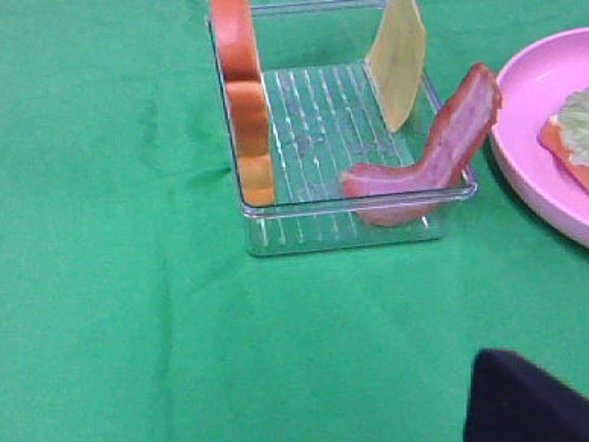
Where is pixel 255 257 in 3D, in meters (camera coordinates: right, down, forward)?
(-0.023, 0.022, 0.445)

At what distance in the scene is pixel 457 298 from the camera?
1.432ft

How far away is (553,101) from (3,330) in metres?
0.390

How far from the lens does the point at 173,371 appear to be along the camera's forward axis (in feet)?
1.290

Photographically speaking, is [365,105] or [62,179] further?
[365,105]

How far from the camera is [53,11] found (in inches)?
23.17

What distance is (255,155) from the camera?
43.0cm

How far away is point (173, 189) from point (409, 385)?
0.616 feet

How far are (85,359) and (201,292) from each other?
0.244 ft

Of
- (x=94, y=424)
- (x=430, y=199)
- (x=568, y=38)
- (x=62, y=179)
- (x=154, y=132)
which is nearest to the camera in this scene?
(x=94, y=424)

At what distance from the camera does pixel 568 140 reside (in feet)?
1.597

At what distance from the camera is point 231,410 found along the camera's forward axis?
1.252 feet

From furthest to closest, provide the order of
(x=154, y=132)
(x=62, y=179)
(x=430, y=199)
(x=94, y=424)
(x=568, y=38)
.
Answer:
(x=568, y=38) → (x=154, y=132) → (x=62, y=179) → (x=430, y=199) → (x=94, y=424)

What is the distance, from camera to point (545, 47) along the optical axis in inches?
21.32

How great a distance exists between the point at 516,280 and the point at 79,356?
250 mm

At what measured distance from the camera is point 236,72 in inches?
15.43

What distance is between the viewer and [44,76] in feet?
1.761

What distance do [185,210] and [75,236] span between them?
0.070m

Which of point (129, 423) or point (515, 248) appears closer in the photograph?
point (129, 423)

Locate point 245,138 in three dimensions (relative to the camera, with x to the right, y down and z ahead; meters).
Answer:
(-0.028, -0.046, 0.418)

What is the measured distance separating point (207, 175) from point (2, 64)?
0.193m

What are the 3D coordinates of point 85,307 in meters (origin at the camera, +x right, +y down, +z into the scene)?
(-0.118, 0.049, 0.414)

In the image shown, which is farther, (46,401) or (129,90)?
(129,90)
